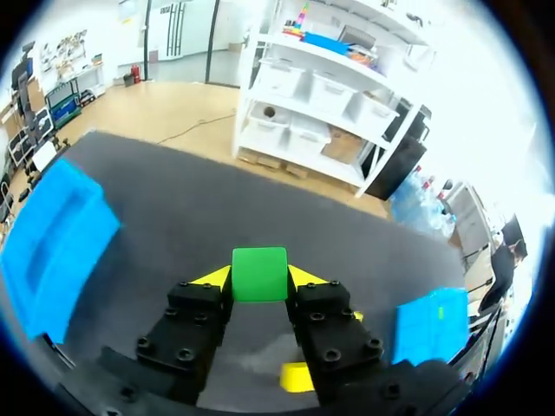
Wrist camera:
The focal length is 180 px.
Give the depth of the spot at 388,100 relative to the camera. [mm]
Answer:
1139 millimetres
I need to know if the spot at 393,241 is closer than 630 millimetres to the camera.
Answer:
yes
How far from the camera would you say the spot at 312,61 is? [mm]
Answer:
1120 millimetres
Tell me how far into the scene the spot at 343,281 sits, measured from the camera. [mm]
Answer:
213 millimetres
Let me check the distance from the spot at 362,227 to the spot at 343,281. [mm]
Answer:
107 millimetres
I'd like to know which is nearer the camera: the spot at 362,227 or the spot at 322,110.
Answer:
the spot at 362,227
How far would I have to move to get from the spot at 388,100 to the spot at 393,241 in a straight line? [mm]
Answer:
1514 millimetres
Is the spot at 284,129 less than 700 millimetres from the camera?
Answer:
no
